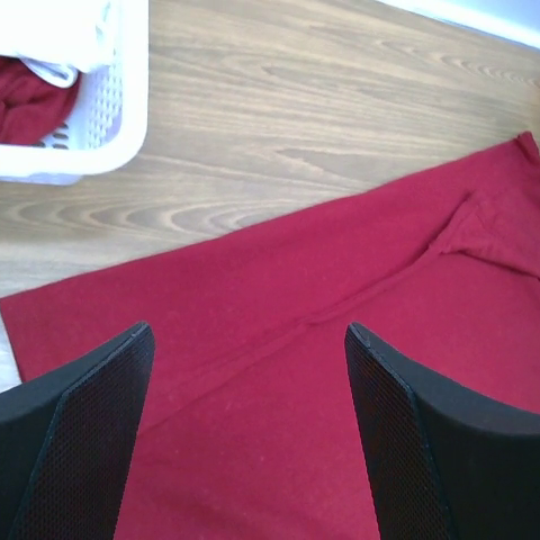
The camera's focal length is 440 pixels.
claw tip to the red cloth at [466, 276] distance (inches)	15.5
